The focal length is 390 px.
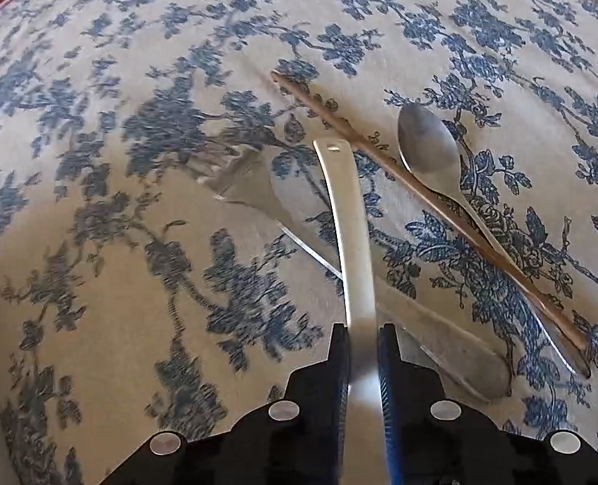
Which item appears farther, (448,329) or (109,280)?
(109,280)

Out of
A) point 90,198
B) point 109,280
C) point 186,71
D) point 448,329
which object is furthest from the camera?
point 186,71

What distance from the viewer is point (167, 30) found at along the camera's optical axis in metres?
0.24

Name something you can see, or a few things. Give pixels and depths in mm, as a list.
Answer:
- white spoon (349, 240): 126 mm
- fork (252, 193): 169 mm

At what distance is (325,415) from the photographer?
0.260 ft

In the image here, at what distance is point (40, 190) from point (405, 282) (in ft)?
0.67

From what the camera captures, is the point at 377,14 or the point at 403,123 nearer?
the point at 403,123

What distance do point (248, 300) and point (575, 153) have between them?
0.614 feet

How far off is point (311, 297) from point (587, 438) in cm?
12.9

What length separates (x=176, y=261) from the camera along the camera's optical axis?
6.29 inches

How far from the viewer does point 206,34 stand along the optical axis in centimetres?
23.6

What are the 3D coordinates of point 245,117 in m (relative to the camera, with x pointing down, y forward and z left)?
(-0.065, 0.194, 0.030)

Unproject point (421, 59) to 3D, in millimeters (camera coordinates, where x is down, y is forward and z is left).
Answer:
(-113, 209, -72)

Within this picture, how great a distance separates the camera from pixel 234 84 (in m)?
0.21

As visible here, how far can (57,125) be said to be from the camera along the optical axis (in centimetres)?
21.0

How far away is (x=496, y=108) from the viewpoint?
0.613 ft

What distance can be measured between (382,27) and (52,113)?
23.4cm

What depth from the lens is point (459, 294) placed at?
0.14 meters
